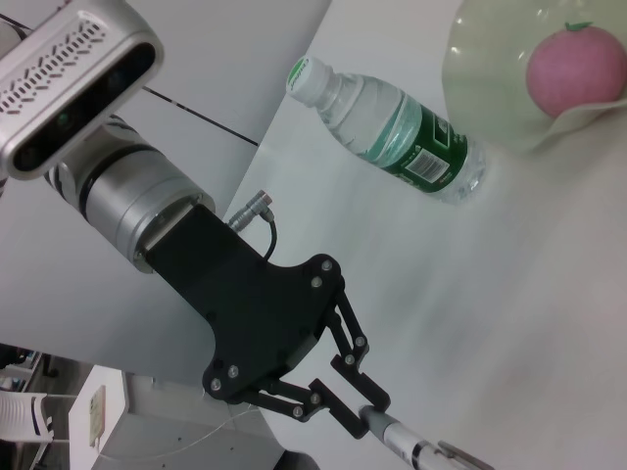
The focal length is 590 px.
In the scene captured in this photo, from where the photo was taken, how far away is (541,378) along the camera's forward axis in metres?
0.386

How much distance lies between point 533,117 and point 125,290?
0.647m

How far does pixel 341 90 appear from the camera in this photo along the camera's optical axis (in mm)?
426

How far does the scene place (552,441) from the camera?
1.200ft

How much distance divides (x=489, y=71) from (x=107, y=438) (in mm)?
1284

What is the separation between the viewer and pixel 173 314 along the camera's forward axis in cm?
93.7

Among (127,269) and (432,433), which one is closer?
(432,433)

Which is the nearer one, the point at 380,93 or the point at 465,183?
the point at 380,93

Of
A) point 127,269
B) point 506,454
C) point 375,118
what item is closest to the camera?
point 506,454

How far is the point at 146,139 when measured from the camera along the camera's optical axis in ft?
2.776

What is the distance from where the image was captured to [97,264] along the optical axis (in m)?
0.855

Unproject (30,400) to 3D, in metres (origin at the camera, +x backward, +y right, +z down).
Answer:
(-2.905, -1.402, 0.799)

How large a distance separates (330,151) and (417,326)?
0.289 m

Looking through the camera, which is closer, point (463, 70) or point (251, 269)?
point (251, 269)

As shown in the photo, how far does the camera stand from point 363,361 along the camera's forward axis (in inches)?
20.80

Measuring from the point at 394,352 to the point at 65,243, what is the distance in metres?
0.533

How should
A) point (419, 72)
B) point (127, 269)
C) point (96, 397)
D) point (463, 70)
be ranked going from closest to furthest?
point (463, 70) < point (419, 72) < point (127, 269) < point (96, 397)

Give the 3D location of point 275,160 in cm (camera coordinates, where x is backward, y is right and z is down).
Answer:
(-82.4, -6.2, -10.6)

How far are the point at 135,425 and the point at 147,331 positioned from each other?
616mm

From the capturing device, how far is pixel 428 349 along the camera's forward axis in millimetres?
473

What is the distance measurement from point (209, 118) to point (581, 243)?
615 mm

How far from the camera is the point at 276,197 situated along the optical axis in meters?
0.781

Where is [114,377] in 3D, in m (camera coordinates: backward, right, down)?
(-1.527, -0.526, 0.361)
